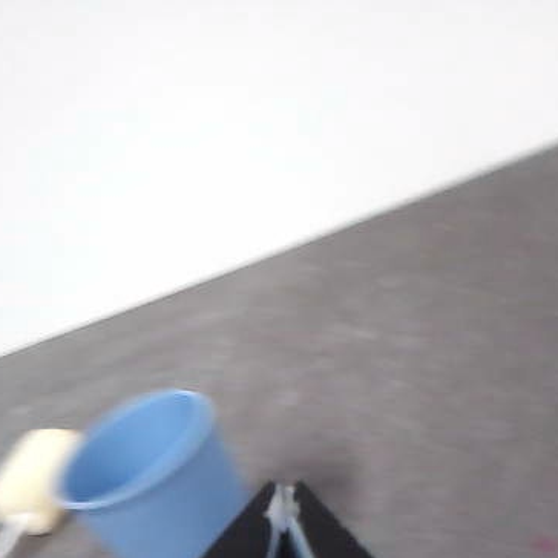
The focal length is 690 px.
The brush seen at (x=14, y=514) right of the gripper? no
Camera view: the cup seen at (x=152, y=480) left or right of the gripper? left
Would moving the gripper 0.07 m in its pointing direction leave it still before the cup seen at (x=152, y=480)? yes
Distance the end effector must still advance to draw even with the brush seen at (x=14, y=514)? about 287 mm
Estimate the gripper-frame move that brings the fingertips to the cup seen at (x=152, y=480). 56 mm left; 81 mm down; 143 mm forward
